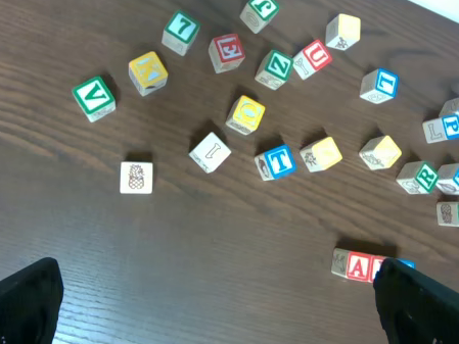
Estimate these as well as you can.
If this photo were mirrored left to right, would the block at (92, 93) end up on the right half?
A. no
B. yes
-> B
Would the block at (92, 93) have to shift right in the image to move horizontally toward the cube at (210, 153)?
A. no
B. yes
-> B
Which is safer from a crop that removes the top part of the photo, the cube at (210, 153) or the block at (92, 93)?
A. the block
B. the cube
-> B
